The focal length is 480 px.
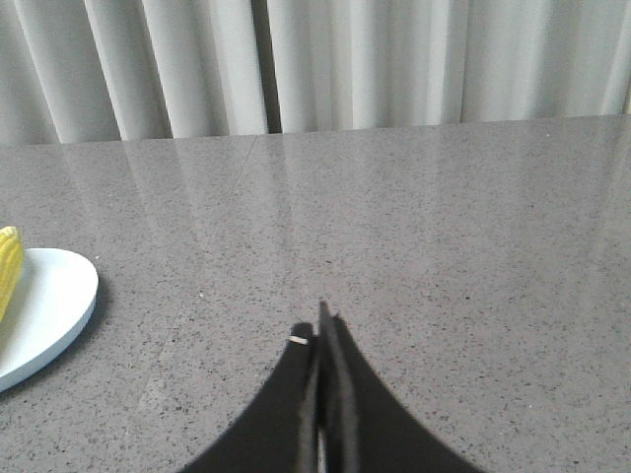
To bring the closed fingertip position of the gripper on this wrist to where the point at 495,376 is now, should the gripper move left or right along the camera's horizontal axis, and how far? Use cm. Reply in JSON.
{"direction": "right", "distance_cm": 11.8}

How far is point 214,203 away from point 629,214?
0.44 meters

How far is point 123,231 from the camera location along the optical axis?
530 mm

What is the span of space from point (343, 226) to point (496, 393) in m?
0.24

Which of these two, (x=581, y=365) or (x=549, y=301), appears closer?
(x=581, y=365)

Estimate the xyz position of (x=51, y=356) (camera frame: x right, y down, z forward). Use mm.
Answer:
(-190, 96, 358)

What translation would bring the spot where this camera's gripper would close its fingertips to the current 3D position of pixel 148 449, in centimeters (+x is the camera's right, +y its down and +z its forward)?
(-10.2, 10.3, 17.8)

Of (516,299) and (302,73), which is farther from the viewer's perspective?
(302,73)

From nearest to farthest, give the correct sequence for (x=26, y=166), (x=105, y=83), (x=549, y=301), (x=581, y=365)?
(x=581, y=365) < (x=549, y=301) < (x=26, y=166) < (x=105, y=83)

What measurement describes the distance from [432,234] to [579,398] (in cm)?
20.7

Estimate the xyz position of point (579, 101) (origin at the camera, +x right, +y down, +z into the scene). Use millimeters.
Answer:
(402, -185, 737)

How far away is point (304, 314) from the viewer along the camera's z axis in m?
0.39

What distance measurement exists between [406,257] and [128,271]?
262 mm

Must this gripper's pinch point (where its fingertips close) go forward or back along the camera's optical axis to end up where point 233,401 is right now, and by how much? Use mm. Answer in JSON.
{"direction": "forward", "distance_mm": 204}

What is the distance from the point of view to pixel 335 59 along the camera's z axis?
2.379ft

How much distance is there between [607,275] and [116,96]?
690 millimetres

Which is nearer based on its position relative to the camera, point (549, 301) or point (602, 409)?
point (602, 409)

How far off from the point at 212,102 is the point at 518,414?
2.129ft

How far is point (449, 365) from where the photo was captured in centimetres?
33.4

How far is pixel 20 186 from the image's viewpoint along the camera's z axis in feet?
2.15

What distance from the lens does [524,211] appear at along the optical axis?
0.50 meters

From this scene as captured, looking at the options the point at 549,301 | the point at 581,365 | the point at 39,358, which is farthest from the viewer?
the point at 549,301

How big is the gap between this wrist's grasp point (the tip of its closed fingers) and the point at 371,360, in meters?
0.24

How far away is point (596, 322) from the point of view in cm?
35.8

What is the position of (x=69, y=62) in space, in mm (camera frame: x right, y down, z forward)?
(-369, -247, 745)

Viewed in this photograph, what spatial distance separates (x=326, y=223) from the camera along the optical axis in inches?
20.15

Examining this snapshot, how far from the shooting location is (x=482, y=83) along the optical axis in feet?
2.42
